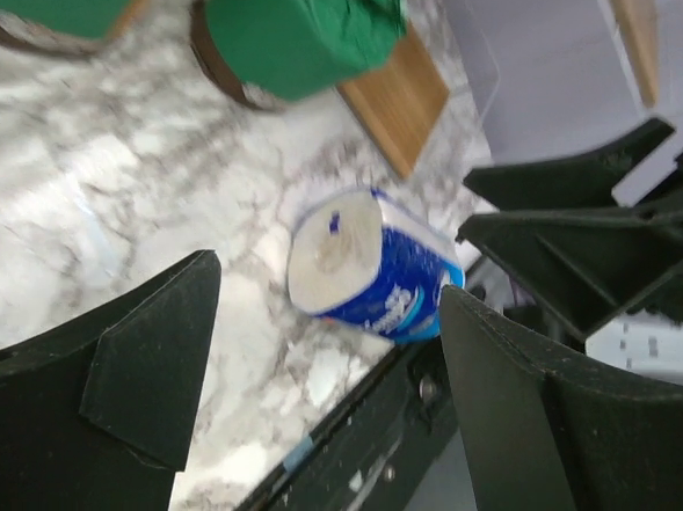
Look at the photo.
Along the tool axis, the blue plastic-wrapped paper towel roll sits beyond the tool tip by 10.7 centimetres.
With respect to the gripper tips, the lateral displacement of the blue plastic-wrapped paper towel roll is 2.3 centimetres right.
